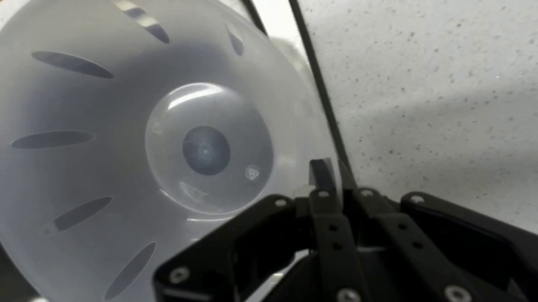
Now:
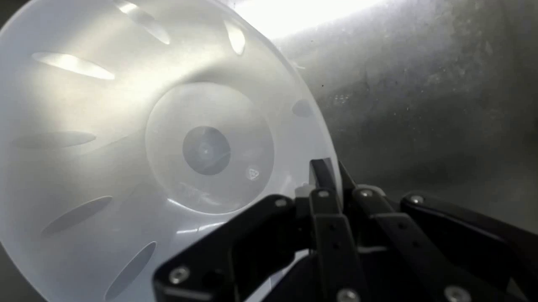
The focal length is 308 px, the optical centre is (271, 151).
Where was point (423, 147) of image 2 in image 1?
hidden
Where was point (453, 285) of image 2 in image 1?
on the gripper
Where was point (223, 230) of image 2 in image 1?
on the gripper
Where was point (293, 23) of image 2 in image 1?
hidden
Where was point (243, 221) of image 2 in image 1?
on the gripper
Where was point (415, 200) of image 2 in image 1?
on the gripper
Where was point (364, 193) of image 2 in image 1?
on the gripper
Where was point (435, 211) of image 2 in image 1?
on the gripper
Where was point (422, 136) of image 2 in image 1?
hidden
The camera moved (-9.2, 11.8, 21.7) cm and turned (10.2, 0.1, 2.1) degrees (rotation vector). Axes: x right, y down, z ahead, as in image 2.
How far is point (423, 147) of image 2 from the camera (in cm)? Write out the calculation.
In image 1: hidden, so can't triangulate
Estimated depth ≈ 20.7 cm
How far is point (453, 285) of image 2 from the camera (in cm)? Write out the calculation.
In image 1: it moves with the camera, so can't triangulate
Estimated depth ≈ 7.3 cm
